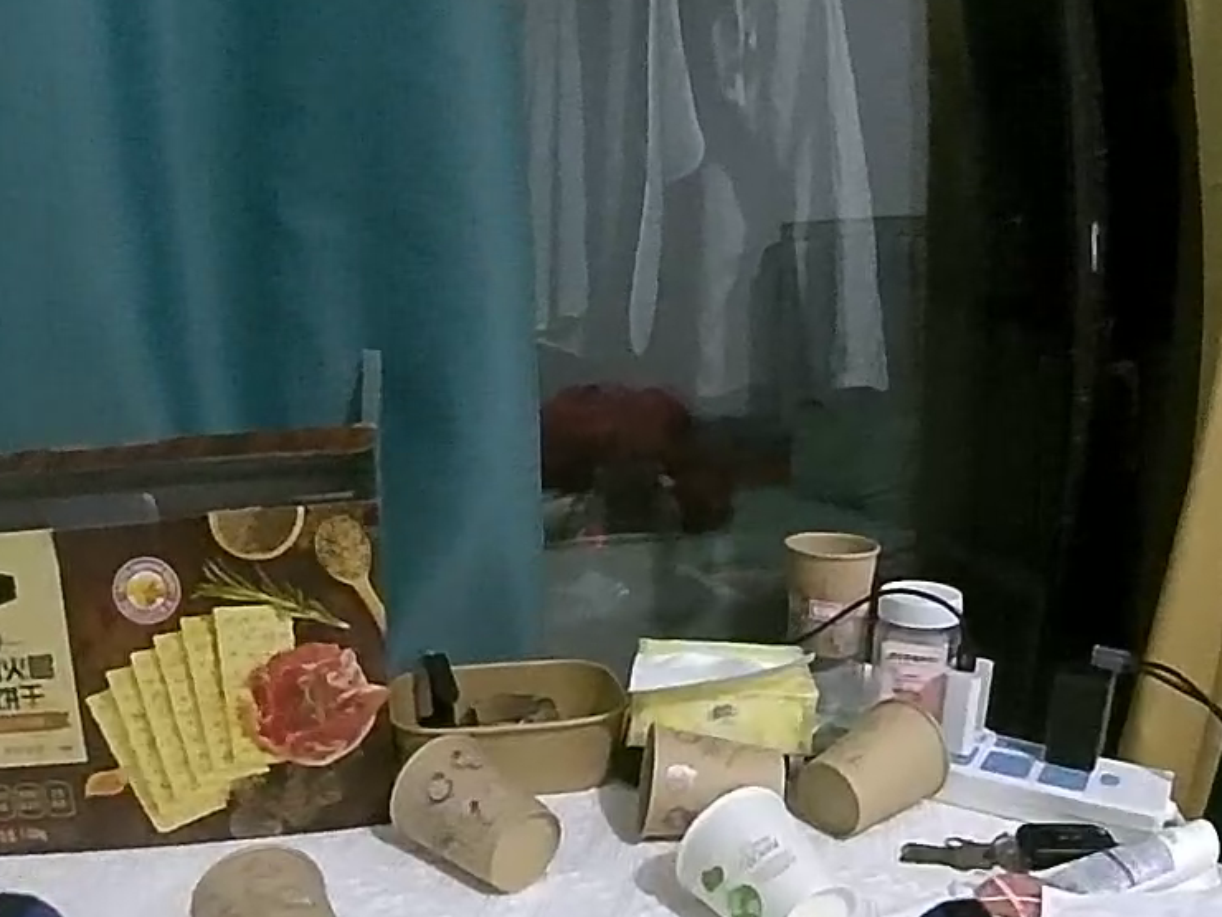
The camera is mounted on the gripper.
Turning the picture a quarter turn counterclockwise, is the printed brown cup @ (x=463, y=810) then below or above the white cup @ (x=747, y=855)?
below
To check whether a tray fits between them, you run a ruler from the white cup @ (x=747, y=855) toward the printed brown cup @ (x=463, y=810). Which way in the picture does it point, right or left?
left
